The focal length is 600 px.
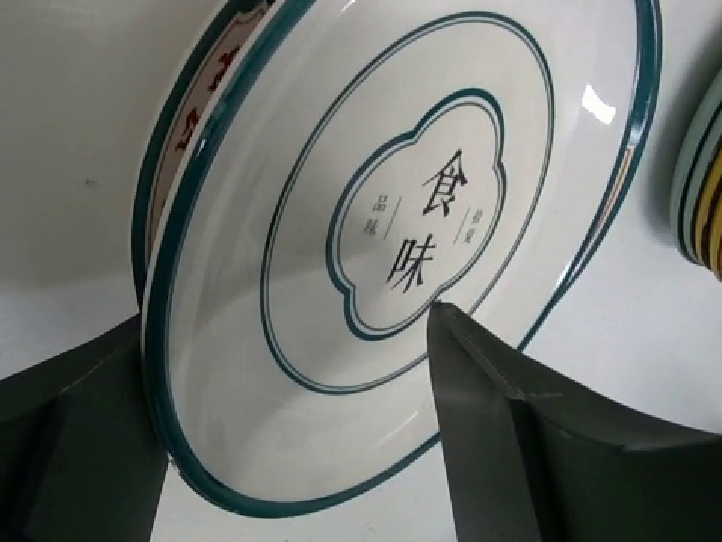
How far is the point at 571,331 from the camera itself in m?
0.303

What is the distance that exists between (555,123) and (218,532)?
0.200 meters

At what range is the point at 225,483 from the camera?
0.511ft

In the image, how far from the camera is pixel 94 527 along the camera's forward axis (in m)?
0.092

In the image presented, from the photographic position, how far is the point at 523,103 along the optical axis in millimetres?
177

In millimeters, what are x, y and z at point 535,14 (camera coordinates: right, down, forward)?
(46, -68, 156)

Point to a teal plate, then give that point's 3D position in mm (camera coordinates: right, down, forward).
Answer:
(694, 165), at (135, -43, 244)

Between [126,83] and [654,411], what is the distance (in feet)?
1.413

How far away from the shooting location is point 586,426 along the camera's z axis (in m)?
0.073

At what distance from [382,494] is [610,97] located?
0.672 feet

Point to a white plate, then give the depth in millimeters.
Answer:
(422, 210), 174 millimeters

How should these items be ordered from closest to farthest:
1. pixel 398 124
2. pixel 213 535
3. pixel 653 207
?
pixel 398 124
pixel 213 535
pixel 653 207

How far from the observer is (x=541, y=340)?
0.292 meters

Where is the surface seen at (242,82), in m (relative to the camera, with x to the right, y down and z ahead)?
(-0.020, -0.032, 0.098)

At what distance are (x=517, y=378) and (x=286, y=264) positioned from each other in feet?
0.234

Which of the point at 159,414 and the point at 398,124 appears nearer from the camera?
the point at 159,414

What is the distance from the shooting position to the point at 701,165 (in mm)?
240

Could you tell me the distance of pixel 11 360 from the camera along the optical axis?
0.149 metres

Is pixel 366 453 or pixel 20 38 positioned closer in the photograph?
pixel 20 38
